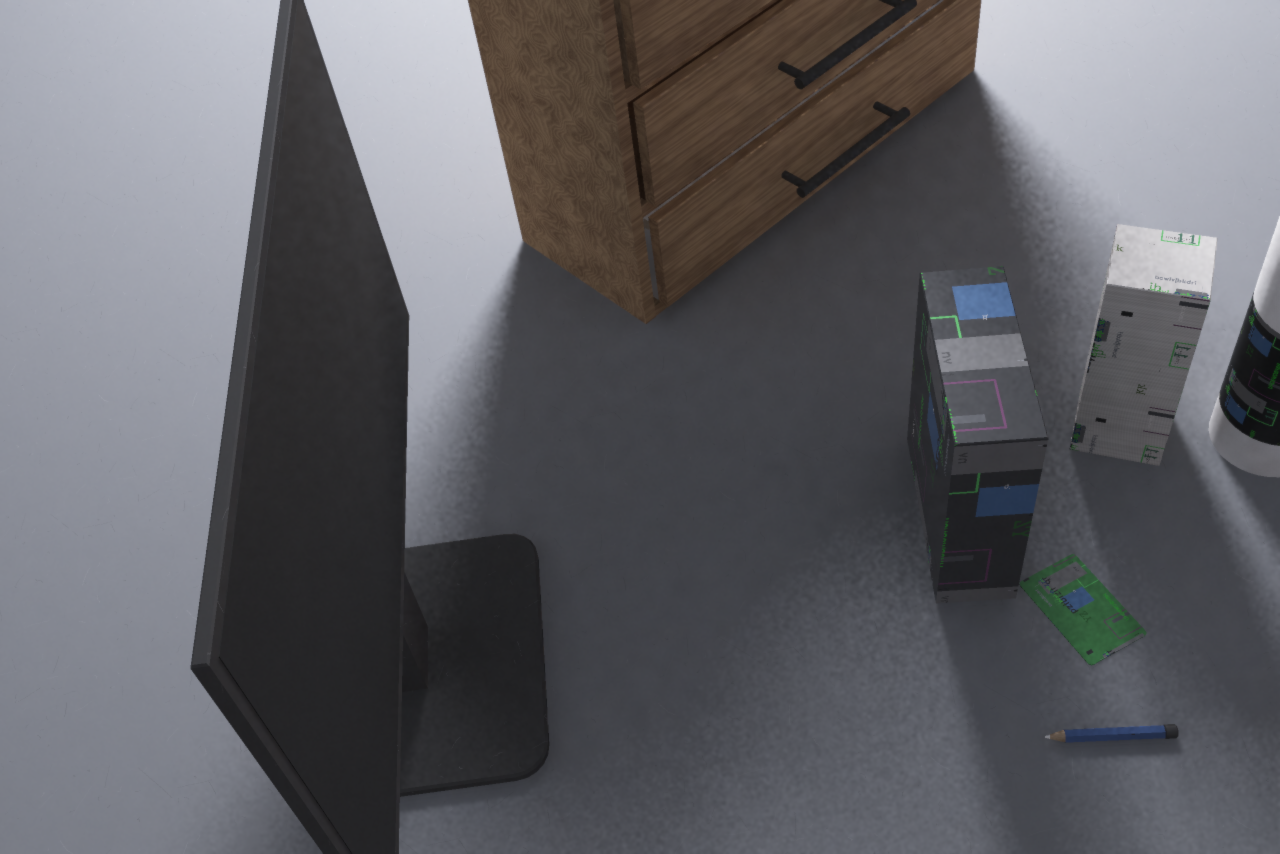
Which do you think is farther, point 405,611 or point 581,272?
point 581,272

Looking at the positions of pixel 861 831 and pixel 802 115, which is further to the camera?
pixel 802 115

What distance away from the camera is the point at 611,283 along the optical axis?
1.285 meters

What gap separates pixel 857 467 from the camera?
1.150m

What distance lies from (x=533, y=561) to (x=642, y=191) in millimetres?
336

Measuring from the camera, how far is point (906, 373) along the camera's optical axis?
1.211 metres

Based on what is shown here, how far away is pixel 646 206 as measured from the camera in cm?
118.9

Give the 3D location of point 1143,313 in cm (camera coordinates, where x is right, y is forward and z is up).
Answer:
(37.1, 99.9, 8.4)

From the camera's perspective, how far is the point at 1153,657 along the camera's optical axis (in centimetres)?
100.9

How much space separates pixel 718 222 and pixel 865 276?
0.503 feet

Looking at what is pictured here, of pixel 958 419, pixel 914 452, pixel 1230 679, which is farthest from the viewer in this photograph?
pixel 914 452

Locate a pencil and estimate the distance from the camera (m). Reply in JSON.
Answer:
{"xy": [1116, 733], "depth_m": 0.964}

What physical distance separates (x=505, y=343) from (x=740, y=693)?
434mm

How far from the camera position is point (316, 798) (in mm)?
680

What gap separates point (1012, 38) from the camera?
59.26 inches

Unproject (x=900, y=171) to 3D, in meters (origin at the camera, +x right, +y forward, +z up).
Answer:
(0.266, 1.384, 0.261)

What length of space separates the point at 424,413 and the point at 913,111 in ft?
1.965

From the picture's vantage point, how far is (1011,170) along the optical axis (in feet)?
4.486

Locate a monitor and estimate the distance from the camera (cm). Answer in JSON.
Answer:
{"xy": [341, 518], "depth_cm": 81.0}
